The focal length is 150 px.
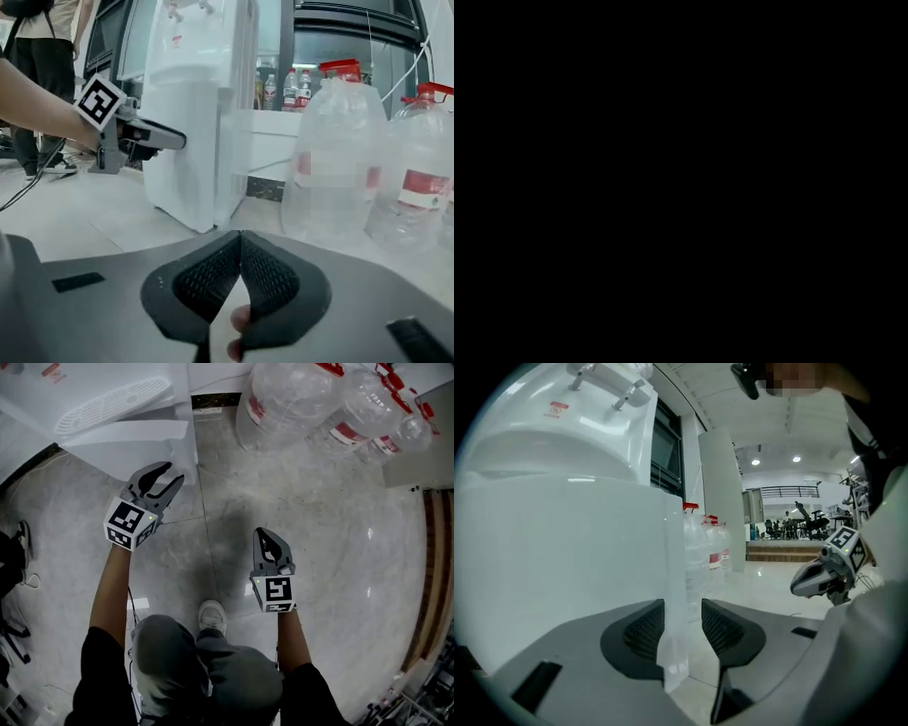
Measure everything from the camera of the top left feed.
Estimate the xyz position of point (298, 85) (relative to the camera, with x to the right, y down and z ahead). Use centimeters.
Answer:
(32.0, -43.0, 57.1)

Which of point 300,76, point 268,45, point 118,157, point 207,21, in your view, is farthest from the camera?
point 268,45

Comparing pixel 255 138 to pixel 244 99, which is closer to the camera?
pixel 244 99

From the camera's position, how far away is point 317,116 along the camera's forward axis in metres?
0.321

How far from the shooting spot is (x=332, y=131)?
298 mm

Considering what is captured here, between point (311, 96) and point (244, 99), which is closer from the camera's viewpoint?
point (244, 99)

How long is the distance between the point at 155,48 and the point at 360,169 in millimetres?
664

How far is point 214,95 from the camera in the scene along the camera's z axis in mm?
294

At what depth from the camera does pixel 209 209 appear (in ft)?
1.262

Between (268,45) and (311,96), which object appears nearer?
(311,96)

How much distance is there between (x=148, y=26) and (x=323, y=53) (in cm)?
158.5

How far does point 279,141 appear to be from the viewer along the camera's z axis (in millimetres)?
560

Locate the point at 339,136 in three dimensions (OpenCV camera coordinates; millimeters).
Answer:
(258, -96, 290)

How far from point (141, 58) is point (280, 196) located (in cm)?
167.7

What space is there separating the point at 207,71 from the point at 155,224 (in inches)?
18.05

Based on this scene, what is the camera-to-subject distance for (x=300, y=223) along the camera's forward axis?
0.404 m

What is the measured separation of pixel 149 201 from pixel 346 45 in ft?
4.353

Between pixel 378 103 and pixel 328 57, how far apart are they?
72.6 cm

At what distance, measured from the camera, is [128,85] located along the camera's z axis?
133.0cm

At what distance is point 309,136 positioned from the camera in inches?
14.06

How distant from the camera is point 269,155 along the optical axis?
590mm

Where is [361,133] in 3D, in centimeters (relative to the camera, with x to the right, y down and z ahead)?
(29.5, -9.6, 25.7)

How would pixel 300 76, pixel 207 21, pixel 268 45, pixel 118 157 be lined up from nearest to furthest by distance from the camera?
1. pixel 118 157
2. pixel 207 21
3. pixel 300 76
4. pixel 268 45
